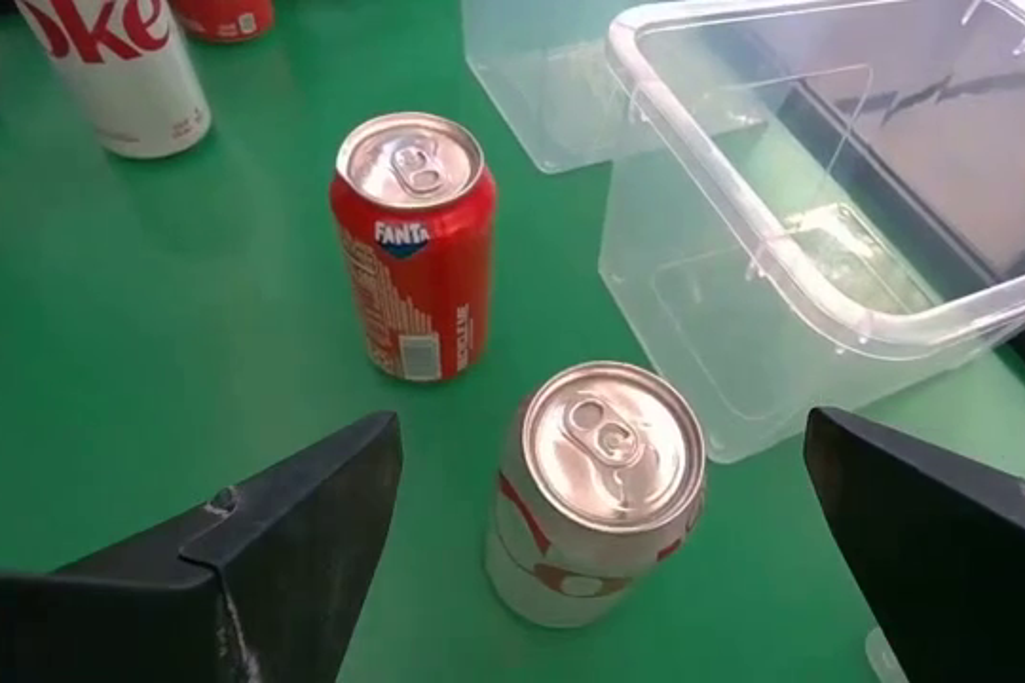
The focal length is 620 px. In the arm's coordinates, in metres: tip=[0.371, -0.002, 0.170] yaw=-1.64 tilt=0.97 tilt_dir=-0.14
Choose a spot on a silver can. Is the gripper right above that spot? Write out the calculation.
Silver can: at (593, 488)
Going straight down, the gripper lands at: (566, 576)
Gap right in the picture ≈ 0.005 m
Gap up in the picture ≈ 0.017 m
Picture right, in the arm's axes = (cos(yaw), sin(yaw)) = (cos(-1.64), sin(-1.64)) = (-0.069, -0.998)
Picture up, in the arm's axes = (-sin(yaw), cos(yaw)) = (0.998, -0.069)
Move = gap right · picture right + gap up · picture up = 0.005 · (-0.069, -0.998) + 0.017 · (0.998, -0.069) = (0.017, -0.006) m
New position = tip + move = (0.371, -0.002) + (0.017, -0.006) = (0.388, -0.008) m
Length of the move = √(0.017² + (-0.006)²) = 0.018 m
Lined up (within 0.02 m)? 0.018 < 0.02, so yes
